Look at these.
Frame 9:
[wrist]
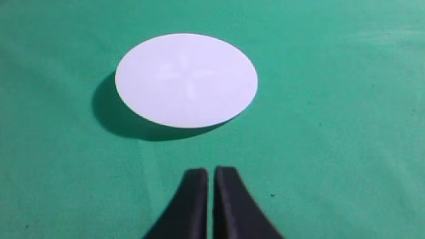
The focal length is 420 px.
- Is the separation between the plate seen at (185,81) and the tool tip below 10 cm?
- Nope
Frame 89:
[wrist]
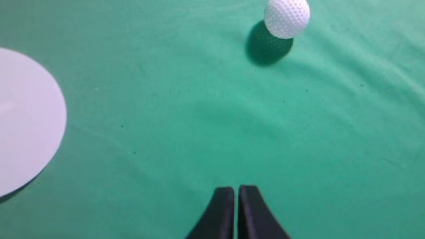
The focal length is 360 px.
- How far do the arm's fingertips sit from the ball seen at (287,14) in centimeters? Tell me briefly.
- The ball seen at (287,14) sits 21.8 cm from the gripper's fingertips.
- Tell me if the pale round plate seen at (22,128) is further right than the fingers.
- Nope
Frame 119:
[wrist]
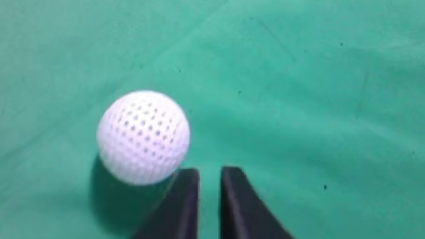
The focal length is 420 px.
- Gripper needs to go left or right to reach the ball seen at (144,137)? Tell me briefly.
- To grasp the ball seen at (144,137), the jaws have to slide left.
